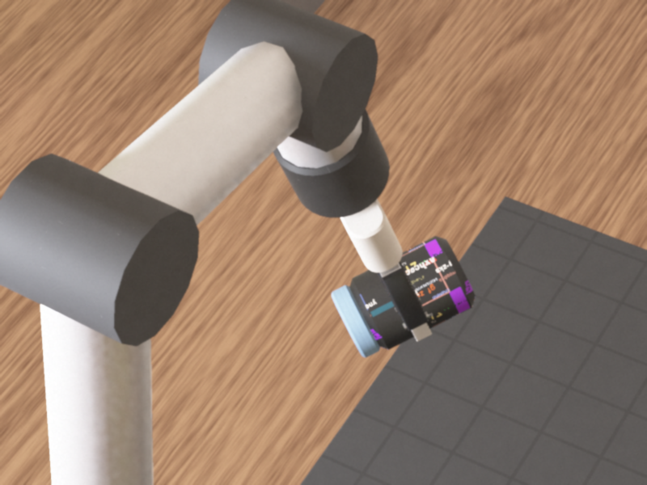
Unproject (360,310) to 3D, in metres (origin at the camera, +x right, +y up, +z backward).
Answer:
(0.027, -0.051, -1.460)

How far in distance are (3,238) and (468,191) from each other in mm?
2283

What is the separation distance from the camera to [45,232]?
1.010 m

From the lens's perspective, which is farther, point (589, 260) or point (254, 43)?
point (589, 260)

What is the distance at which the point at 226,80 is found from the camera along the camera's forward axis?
114.4 cm

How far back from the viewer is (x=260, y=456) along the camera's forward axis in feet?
9.526

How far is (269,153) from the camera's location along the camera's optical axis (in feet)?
3.795

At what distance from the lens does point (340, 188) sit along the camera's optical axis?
1.282 meters

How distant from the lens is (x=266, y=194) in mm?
3275

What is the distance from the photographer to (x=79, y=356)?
1.054 meters

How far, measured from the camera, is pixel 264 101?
1.144 m

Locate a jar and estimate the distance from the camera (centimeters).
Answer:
(429,284), 145.4 centimeters

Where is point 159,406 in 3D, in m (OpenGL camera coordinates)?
(-0.248, -0.249, -2.972)

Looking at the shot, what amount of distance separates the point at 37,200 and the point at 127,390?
0.127 meters

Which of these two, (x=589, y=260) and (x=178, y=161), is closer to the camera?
(x=178, y=161)

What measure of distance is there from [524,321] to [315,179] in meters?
0.632

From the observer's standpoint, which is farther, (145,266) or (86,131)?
(86,131)
